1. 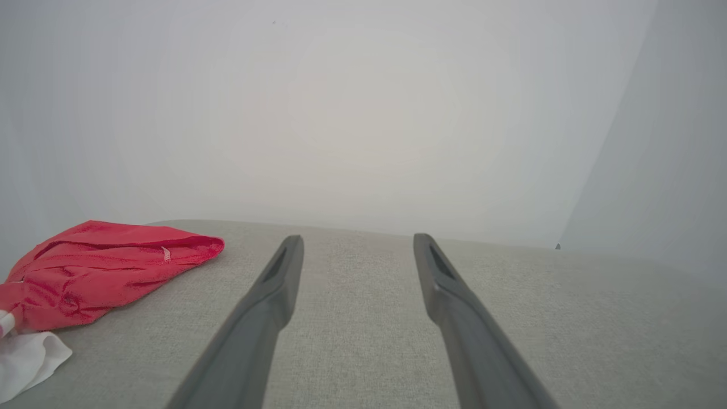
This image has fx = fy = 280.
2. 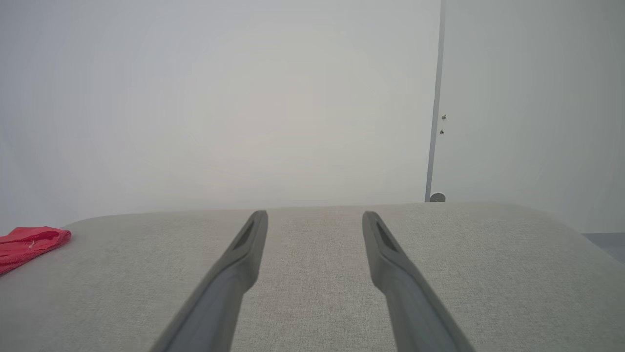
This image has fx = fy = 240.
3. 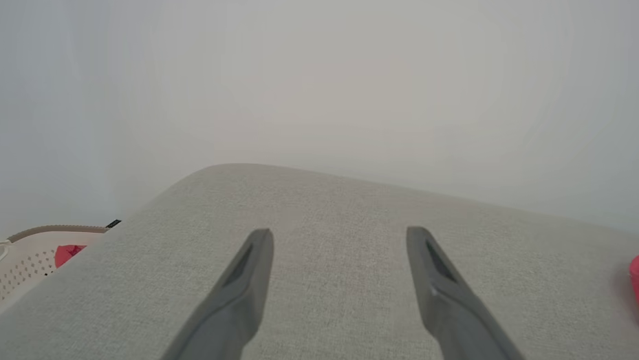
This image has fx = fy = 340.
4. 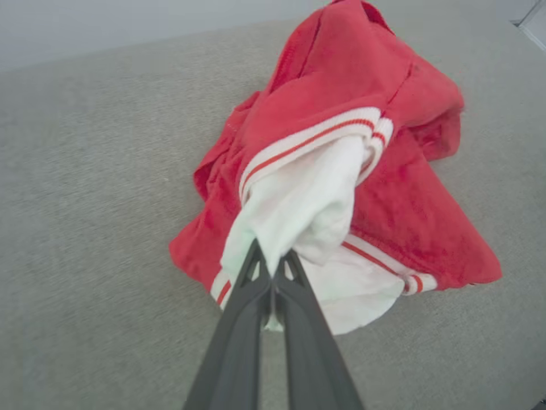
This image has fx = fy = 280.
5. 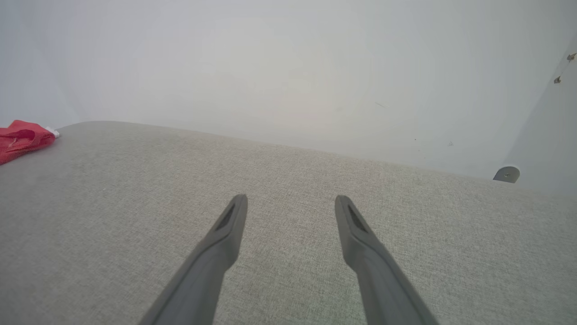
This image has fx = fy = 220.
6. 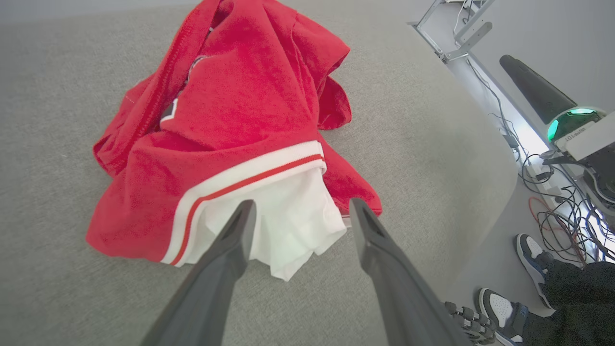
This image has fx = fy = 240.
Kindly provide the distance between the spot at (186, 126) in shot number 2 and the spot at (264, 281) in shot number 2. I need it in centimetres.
51.9 centimeters
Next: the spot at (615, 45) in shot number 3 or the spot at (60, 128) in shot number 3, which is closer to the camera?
the spot at (615, 45) in shot number 3
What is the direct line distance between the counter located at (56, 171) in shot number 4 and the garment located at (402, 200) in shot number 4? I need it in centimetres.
26.0 centimeters
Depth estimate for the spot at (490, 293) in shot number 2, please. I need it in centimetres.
25.7 centimeters
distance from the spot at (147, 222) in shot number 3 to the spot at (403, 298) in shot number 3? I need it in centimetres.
28.7 centimeters
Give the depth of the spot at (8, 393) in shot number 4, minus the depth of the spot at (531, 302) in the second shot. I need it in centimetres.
-8.0 centimeters
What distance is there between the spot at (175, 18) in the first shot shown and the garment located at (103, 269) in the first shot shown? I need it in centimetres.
46.6 centimeters
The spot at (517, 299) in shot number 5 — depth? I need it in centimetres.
14.1 centimeters
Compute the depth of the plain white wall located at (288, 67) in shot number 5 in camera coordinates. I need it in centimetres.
45.6 centimeters
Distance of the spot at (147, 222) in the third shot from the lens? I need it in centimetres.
38.9 centimeters
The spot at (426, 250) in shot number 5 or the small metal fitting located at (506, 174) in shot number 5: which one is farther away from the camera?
the small metal fitting located at (506, 174) in shot number 5
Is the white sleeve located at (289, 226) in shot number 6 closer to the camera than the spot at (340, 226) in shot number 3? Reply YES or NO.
YES
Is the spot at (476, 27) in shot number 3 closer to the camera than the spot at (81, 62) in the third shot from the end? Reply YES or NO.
NO
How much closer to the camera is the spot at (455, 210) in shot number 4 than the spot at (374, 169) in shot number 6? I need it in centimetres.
10.0 centimeters
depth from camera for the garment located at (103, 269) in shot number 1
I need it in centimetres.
28.7 centimeters
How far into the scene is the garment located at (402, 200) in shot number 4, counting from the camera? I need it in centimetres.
18.1 centimeters
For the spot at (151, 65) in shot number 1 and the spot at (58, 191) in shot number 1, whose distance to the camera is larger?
the spot at (58, 191) in shot number 1
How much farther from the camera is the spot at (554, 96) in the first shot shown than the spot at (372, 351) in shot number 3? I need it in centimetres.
35.2 centimeters
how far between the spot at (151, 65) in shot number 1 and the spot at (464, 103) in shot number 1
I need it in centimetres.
63.8 centimeters
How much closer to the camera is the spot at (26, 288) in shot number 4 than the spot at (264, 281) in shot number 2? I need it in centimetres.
11.8 centimeters
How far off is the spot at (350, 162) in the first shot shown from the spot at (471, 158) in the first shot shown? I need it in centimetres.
28.4 centimeters
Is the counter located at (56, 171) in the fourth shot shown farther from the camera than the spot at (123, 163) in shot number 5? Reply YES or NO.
NO
